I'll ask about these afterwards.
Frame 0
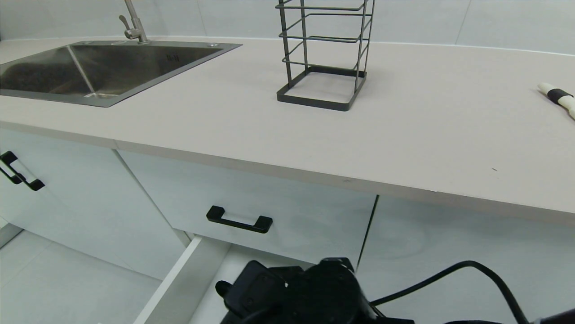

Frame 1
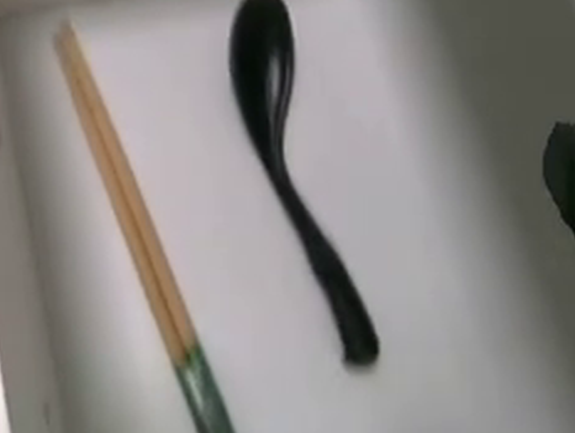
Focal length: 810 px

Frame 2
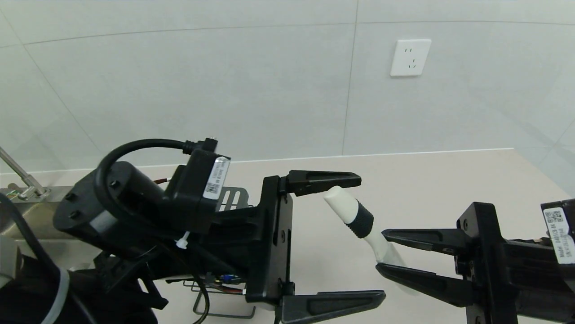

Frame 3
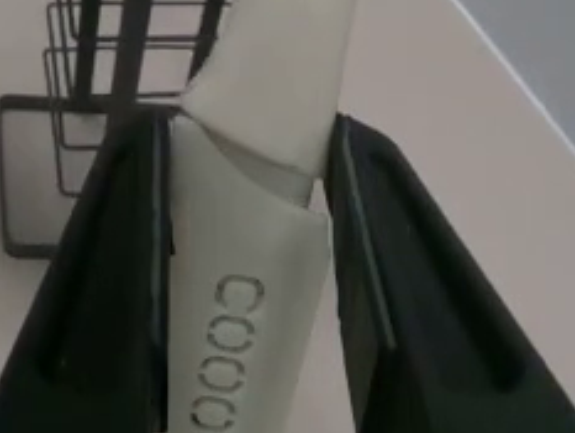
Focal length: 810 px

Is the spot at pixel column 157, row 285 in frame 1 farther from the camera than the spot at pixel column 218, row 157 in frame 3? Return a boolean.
True
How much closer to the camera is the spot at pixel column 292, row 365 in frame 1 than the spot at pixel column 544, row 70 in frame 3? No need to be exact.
33 centimetres.
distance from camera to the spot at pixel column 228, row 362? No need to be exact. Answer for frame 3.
13 centimetres.
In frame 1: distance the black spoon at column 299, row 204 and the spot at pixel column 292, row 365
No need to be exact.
7 centimetres.
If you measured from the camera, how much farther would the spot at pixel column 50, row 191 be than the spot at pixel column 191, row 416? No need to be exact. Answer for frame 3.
34 centimetres.
